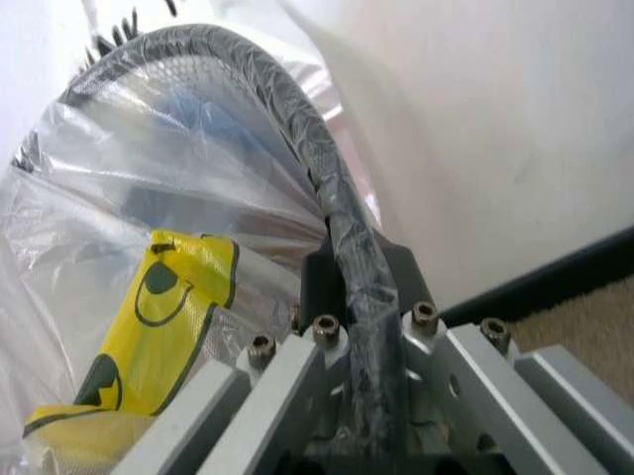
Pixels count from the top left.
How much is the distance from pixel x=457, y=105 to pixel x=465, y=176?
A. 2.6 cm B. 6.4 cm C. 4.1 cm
B
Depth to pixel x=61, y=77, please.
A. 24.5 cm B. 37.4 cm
B
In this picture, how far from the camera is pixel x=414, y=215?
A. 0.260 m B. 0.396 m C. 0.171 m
B
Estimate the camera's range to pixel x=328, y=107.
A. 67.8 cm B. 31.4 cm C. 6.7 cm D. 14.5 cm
B
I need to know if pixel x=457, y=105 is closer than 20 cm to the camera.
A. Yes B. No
B
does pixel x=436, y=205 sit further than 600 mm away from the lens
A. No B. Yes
A
